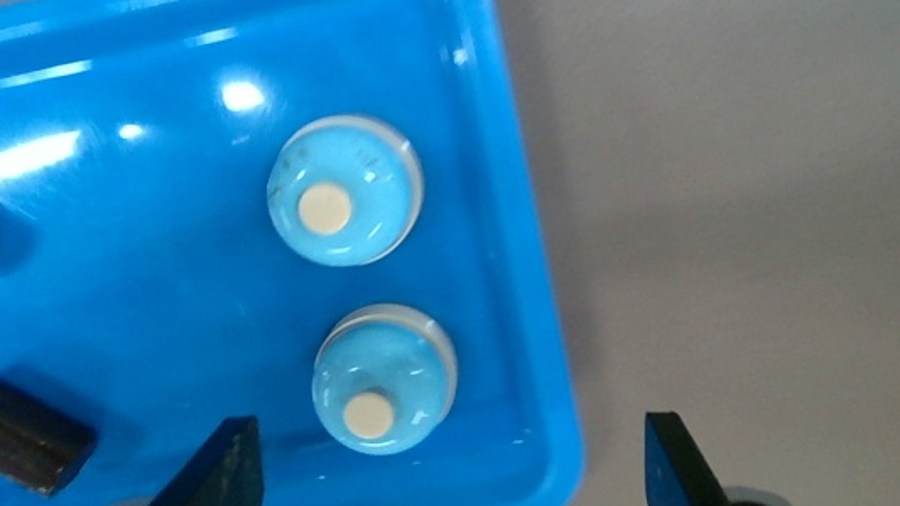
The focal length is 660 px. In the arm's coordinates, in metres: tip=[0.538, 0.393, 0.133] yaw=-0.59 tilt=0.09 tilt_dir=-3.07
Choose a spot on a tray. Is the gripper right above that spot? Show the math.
Tray: pixel (125, 108)
Where the gripper would land: (489, 271)
Gap right in the image: about -0.158 m
Gap up in the image: about 0.075 m
Image right, in the arm's axes = (cos(yaw), sin(yaw)) = (cos(-0.59), sin(-0.59)) = (0.831, -0.556)
Image up, in the arm's axes = (-sin(yaw), cos(yaw)) = (0.556, 0.831)
Move = gap right * image right + gap up * image up = -0.158 * (0.831, -0.556) + 0.075 * (0.556, 0.831) = (-0.090, 0.150) m
New position = tip + move = (0.538, 0.393) + (-0.090, 0.150) = (0.448, 0.543) m
Distance to move = sqrt((-0.090)^2 + 0.150^2) = 0.175 m
Lined up (within 0.02 m)? 0.175 >= 0.02, so no
